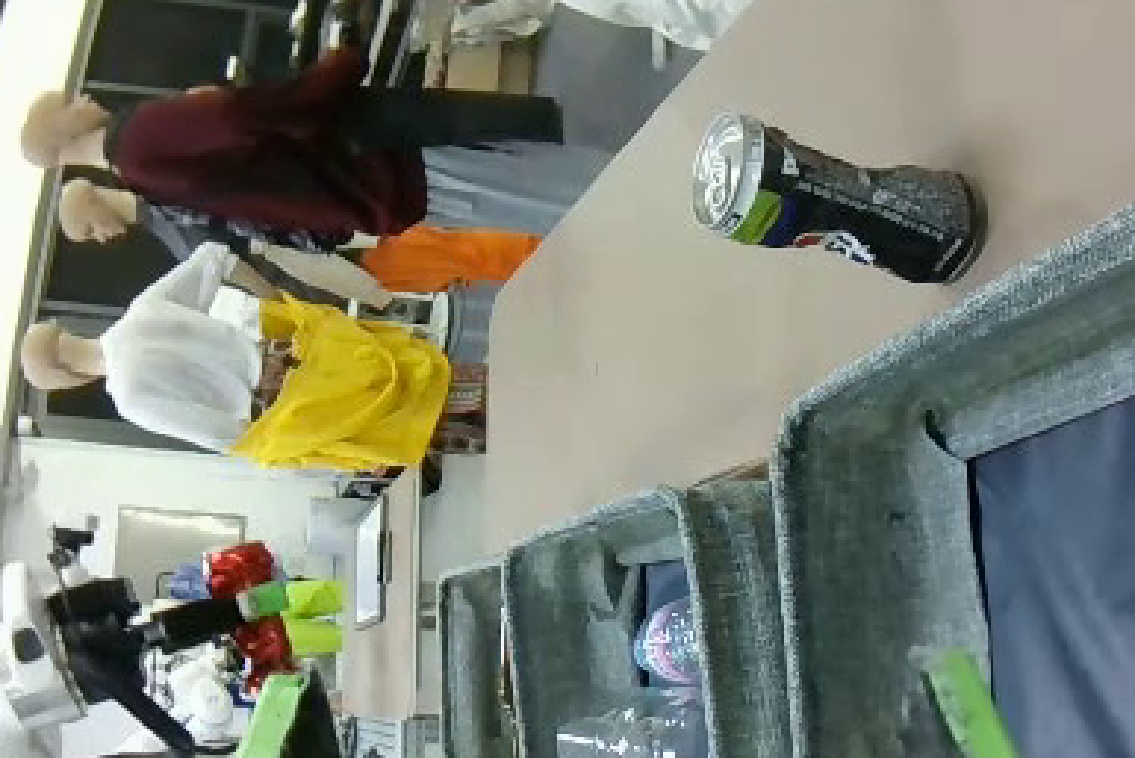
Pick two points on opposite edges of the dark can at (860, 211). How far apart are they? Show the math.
Real span ≈ 14.1 cm
Edges: (693, 165), (980, 244)
Span in the image = √((980 - 693)² + (244 - 165)²) = 298 px
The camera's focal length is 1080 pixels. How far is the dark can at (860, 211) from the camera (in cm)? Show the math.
Distance = focal length · real span / span in the image = 1080 · 14.1 / 298 = 51.1 cm
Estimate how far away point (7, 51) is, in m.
5.00
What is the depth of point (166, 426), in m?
2.61
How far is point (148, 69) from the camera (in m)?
5.43
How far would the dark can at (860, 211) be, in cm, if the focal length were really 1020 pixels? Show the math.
Distance = focal length · real span / span in the image = 1020 · 14.1 / 298 = 48.3 cm
